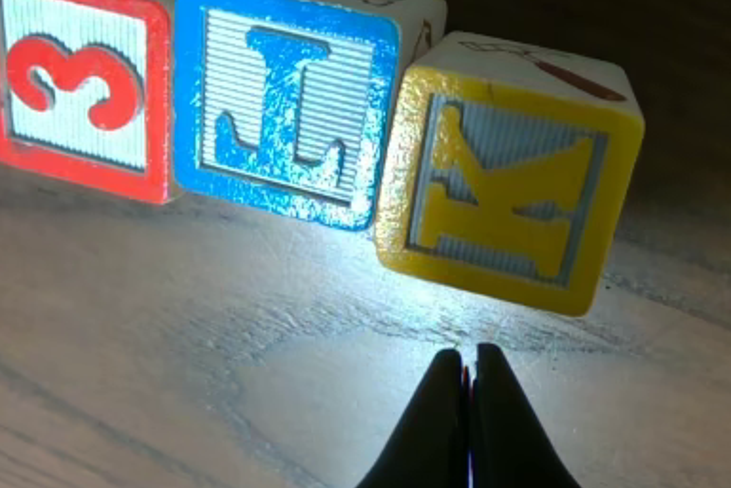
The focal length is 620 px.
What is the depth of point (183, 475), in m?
0.149
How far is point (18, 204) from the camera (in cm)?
12.9
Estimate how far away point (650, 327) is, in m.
0.114
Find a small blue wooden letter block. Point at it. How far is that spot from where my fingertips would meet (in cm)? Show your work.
Where the fingertips would meet: pixel (456, 400), depth ~ 9.5 cm
Small blue wooden letter block: pixel (300, 37), depth ~ 7.5 cm
Ahead = object depth - fingertip depth = 7.5 - 9.5 = -2.0 cm
Right of the fingertips ~ -1.9 cm
Down from the fingertips ~ -5.2 cm
Straight-line distance = sqrt(ahead**2 + right**2 + down**2) = sqrt((-2.0)**2 + (-1.9)**2 + (-5.2)**2) = 5.9 cm
